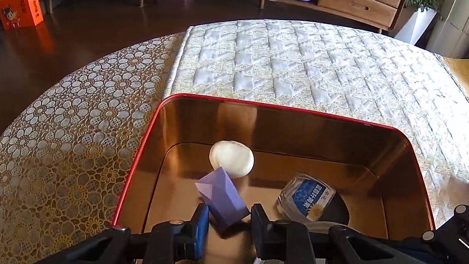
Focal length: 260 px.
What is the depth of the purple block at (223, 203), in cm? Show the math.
Physical size ≈ 3.4 cm
Opposite edges: (207, 174), (235, 222)
Size in pixels = √((235 − 207)² + (222 − 174)²) = 56 px
Distance = focal length × physical size ÷ size in pixels = 260 × 3.4 ÷ 56 = 15.8 cm
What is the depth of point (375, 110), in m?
0.267
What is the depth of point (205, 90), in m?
0.263
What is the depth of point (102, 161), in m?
0.208
